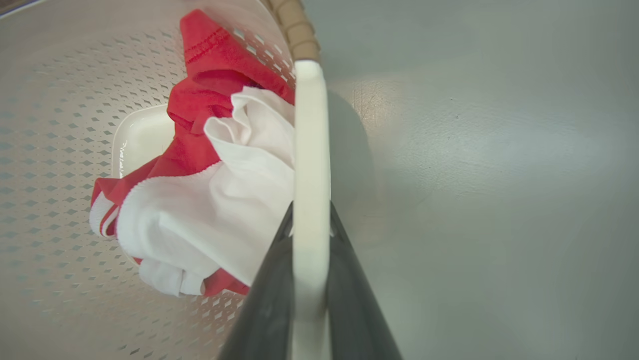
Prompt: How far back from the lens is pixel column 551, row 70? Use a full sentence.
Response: Looking through the camera, pixel column 551, row 70 is about 0.171 meters away.

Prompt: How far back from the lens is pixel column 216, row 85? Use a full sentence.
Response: Looking through the camera, pixel column 216, row 85 is about 0.144 meters away.

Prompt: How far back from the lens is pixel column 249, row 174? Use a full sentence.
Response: Looking through the camera, pixel column 249, row 174 is about 0.122 meters away.

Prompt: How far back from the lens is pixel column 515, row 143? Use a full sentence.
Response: Looking through the camera, pixel column 515, row 143 is about 0.179 meters away.

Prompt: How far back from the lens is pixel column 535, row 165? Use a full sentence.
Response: Looking through the camera, pixel column 535, row 165 is about 0.177 meters away.

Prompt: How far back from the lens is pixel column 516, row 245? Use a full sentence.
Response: Looking through the camera, pixel column 516, row 245 is about 0.180 meters away.

